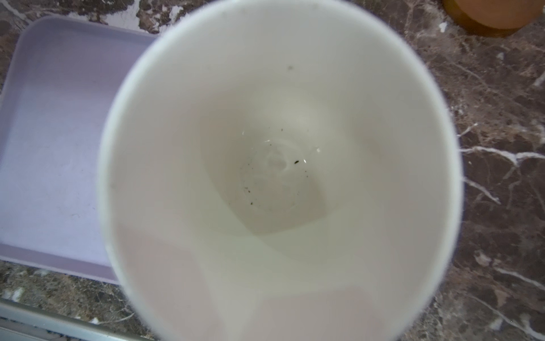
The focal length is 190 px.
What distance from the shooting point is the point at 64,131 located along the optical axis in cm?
19.3

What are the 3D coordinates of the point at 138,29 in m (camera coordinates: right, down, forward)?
(-0.143, -0.142, 0.207)

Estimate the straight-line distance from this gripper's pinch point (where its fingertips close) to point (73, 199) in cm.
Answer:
21.3

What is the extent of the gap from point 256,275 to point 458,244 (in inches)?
8.86

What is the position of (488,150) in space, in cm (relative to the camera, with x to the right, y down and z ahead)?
(22.6, -1.9, 19.8)

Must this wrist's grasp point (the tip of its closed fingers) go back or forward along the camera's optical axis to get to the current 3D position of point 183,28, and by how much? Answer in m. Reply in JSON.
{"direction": "back", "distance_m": 0.051}

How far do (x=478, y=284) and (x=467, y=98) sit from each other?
17.5 centimetres

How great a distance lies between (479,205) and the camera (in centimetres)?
19.2

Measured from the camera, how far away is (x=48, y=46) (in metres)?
0.200

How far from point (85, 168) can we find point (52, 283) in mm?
107

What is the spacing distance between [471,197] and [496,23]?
0.172 metres

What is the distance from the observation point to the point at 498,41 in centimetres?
20.9

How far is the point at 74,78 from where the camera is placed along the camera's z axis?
19.8cm

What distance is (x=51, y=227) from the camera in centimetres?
18.4

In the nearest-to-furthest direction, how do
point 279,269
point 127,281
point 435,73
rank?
1. point 127,281
2. point 279,269
3. point 435,73

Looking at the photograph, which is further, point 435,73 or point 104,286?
point 435,73

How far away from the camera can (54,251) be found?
0.182 metres

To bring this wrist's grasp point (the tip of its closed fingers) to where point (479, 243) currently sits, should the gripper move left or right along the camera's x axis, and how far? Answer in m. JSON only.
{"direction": "right", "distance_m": 0.208}

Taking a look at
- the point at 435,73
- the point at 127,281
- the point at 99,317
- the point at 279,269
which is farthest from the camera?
the point at 435,73

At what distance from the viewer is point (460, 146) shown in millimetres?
198

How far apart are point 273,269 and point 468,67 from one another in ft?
0.935

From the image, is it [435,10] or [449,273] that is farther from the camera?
[435,10]

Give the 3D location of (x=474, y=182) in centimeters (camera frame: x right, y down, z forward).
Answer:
(20.7, 1.2, 19.5)

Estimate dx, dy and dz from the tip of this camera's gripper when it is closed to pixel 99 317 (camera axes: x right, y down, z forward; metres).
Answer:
(-0.160, 0.080, 0.086)

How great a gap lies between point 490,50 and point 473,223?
0.176 meters

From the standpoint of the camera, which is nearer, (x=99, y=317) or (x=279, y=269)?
(x=279, y=269)

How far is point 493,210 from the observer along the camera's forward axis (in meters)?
0.192
